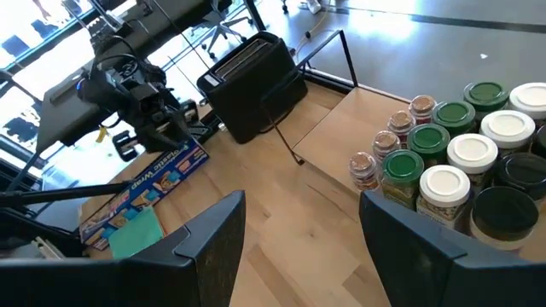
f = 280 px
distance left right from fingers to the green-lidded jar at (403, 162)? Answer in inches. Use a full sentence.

Lining my fingers up with the green-lidded jar at (403, 162) takes a sideways move of 5.2 in to the right.

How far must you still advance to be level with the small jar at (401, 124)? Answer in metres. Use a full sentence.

Ignoring sideways offset, the small jar at (401, 124) is ahead of the fingertips along the approach axis by 0.295 m.

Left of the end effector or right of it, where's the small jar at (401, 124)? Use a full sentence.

Relative to the gripper, the small jar at (401, 124) is on the right.

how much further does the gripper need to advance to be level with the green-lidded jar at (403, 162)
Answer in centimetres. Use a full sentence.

Along where the gripper points, the separation between its tips and the green-lidded jar at (403, 162) is 19.6 cm.

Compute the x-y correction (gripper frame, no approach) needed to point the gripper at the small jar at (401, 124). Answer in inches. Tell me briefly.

Shift 6.6 in to the right and 1.8 in down.

